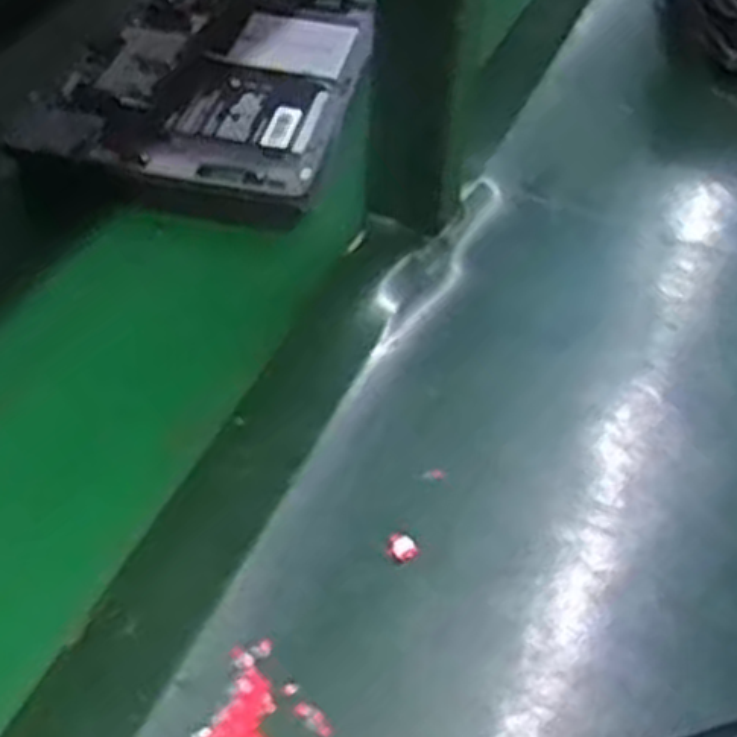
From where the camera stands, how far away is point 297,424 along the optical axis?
0.513 metres

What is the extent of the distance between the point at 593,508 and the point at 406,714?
5.09 inches

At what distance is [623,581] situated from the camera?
46.4 cm

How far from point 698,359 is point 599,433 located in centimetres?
7.5

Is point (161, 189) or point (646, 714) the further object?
point (161, 189)

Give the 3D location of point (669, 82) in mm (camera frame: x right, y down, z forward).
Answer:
(209, -198, 811)

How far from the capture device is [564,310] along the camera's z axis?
592 mm

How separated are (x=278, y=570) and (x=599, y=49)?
0.522 metres

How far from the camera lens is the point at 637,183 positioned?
69.7 cm

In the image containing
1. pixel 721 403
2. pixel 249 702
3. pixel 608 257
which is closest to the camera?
pixel 249 702

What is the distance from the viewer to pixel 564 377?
0.554 m

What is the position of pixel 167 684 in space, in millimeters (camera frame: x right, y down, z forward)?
(-70, 110, 411)

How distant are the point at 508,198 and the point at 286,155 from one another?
0.126m

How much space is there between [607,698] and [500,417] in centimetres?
14.5

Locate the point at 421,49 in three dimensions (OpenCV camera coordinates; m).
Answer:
(0.026, -0.152, 0.561)

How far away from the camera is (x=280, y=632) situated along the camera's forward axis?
0.430 metres

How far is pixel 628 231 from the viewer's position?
644 millimetres

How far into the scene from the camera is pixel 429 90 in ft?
1.870

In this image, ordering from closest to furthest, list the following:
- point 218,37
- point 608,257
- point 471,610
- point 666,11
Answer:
point 471,610, point 608,257, point 218,37, point 666,11

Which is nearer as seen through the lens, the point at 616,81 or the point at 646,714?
the point at 646,714

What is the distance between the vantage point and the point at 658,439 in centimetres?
51.9

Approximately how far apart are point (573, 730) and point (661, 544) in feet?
0.321

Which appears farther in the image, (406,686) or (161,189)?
(161,189)
